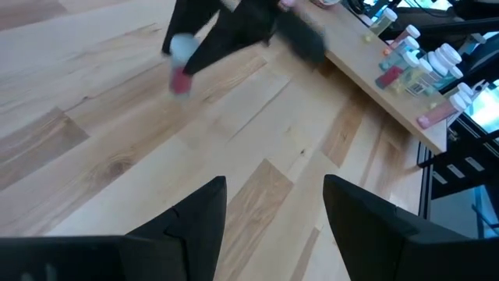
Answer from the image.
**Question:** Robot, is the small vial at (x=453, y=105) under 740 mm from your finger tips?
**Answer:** yes

